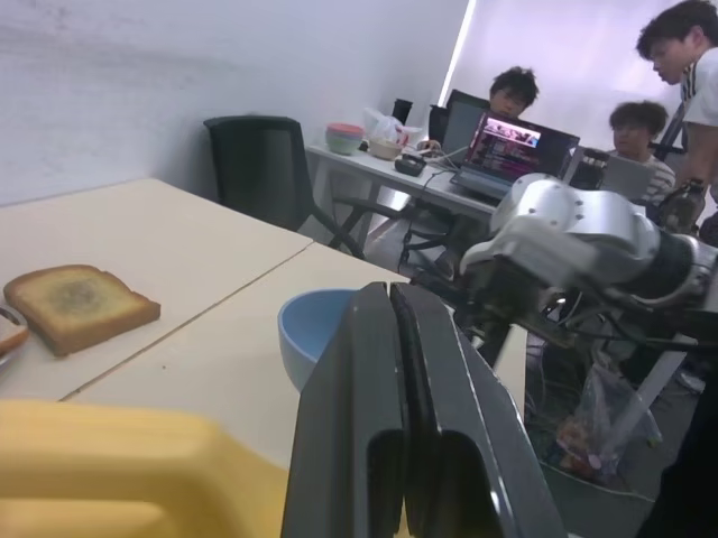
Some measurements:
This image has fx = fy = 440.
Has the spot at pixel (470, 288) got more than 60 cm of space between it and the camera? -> no
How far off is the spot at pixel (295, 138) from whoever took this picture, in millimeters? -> 1164 mm or so.
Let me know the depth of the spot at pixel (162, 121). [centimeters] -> Somewhere near 84.7 cm.
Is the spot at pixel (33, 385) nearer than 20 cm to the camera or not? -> no
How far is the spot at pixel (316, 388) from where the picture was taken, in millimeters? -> The depth is 68 mm.
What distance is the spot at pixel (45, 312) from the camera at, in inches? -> Approximately 16.5 in.
